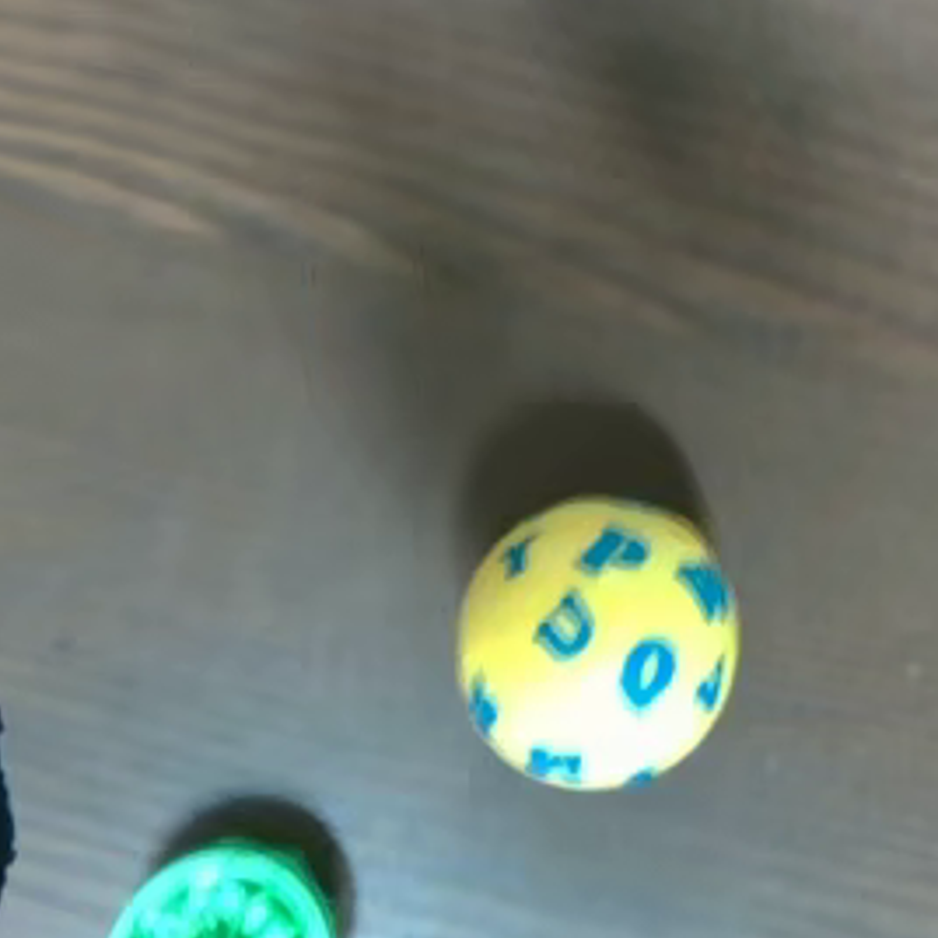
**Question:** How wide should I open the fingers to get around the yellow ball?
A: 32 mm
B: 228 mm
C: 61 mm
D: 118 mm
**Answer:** C

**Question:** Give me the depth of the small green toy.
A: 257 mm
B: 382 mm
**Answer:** A

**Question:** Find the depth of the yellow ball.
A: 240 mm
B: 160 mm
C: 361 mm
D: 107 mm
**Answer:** A

